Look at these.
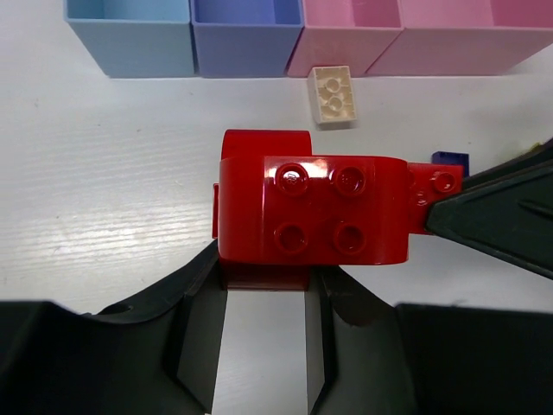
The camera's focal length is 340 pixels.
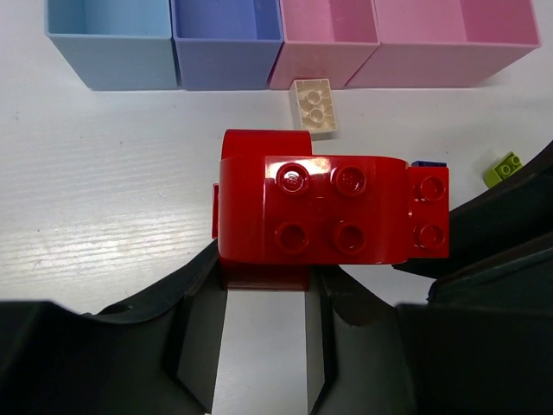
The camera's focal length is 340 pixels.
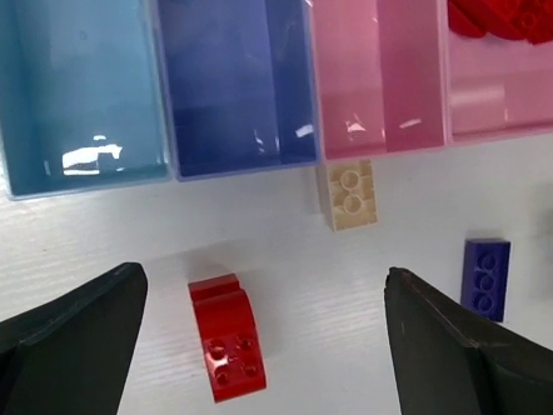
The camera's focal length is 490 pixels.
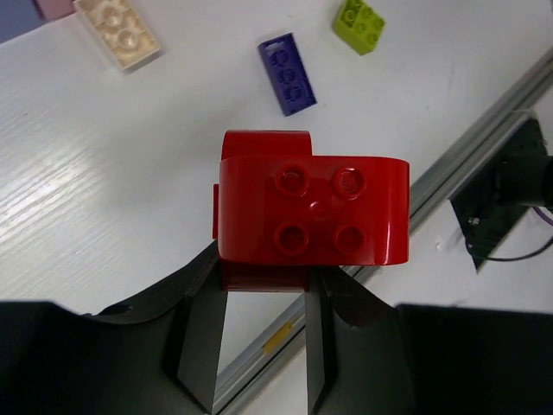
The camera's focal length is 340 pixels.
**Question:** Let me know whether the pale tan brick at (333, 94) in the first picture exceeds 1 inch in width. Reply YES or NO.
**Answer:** YES.

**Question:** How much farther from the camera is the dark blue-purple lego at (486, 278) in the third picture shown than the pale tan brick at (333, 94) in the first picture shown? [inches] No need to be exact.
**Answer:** 3 inches.

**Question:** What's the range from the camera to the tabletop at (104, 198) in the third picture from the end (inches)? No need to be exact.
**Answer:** 10 inches.

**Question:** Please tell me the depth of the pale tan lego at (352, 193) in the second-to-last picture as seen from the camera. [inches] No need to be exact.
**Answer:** 12 inches.

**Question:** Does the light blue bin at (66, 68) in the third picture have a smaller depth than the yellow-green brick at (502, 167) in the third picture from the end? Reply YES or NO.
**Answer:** YES.

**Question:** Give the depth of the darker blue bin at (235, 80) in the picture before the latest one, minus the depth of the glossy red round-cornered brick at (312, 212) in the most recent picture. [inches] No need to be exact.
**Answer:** 8 inches.

